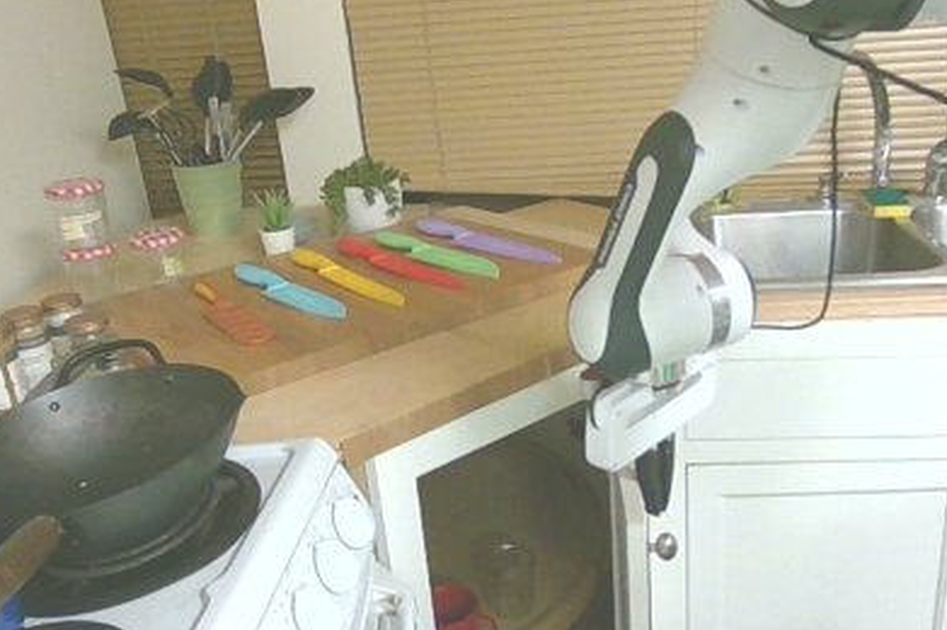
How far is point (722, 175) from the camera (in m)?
0.748
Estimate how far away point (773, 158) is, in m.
0.748
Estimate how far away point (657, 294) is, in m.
0.851
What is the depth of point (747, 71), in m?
0.715
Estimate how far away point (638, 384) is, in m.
0.995
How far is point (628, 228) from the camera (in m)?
0.798
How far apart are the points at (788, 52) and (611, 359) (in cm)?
30.0
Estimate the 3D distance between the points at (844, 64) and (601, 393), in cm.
40.3
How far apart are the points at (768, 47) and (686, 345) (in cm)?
28.5
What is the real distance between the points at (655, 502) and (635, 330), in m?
0.311
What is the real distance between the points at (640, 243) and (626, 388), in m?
0.237
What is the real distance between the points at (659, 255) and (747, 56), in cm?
17.5
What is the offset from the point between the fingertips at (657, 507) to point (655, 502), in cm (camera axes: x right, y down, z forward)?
-0.5, -0.8, -1.4
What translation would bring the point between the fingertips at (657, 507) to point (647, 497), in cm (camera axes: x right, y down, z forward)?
-1.2, -1.3, -0.9
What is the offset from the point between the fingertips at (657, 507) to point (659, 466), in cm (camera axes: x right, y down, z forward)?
-0.2, -5.1, -3.3
